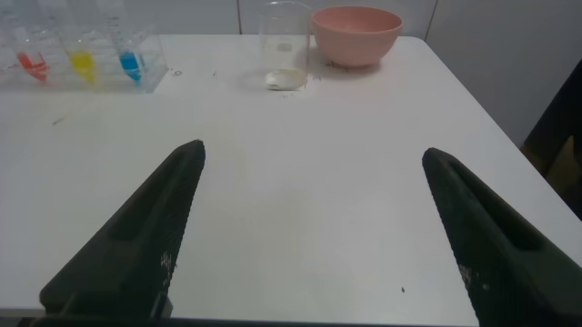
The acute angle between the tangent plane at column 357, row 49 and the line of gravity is 21°.
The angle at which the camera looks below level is 42°.
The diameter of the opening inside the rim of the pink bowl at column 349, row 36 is 14.1 centimeters.
